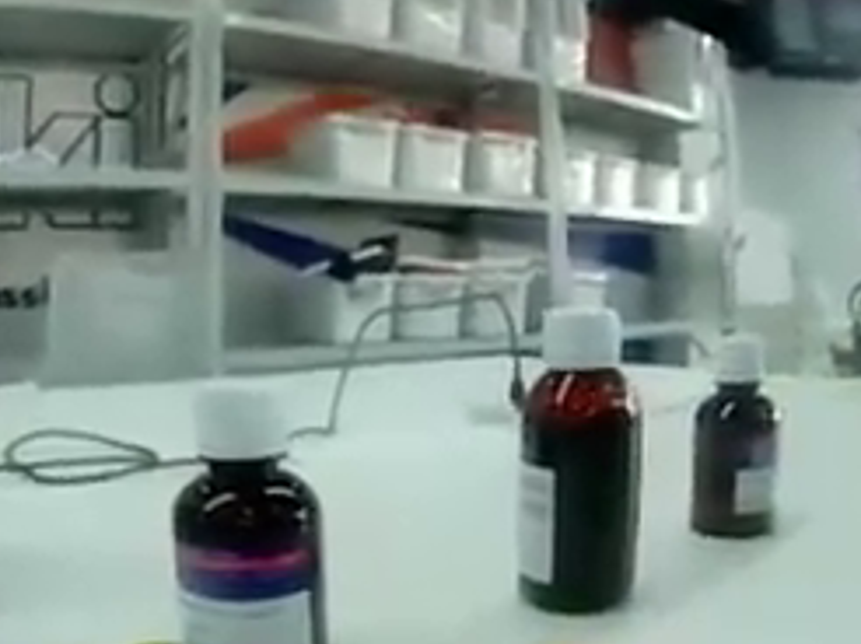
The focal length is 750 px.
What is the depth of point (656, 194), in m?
2.154
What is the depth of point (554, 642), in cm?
24.2
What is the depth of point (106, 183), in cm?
142.5
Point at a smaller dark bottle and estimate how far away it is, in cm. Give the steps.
Location: (250, 516)
Endpoints: (177, 544), (320, 536)
Apparent size = √((320 − 177)² + (544 − 536)²) = 143 px
Real size ≈ 4.2 cm
Distance = focal length × real size ÷ apparent size = 750 × 4.2 ÷ 143 = 22.0 cm
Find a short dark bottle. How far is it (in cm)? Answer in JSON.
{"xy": [740, 428], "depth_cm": 32.1}
